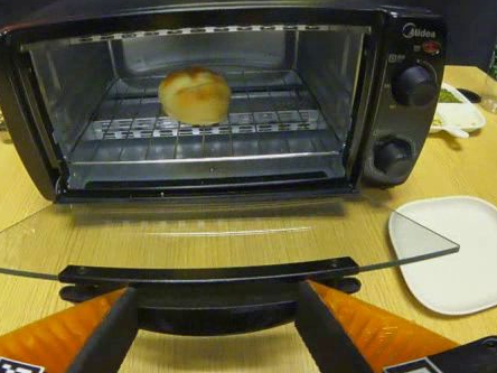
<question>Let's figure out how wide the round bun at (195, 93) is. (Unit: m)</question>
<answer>0.065 meters.</answer>
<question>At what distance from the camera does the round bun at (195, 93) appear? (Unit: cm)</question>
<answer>31.7 centimeters.</answer>
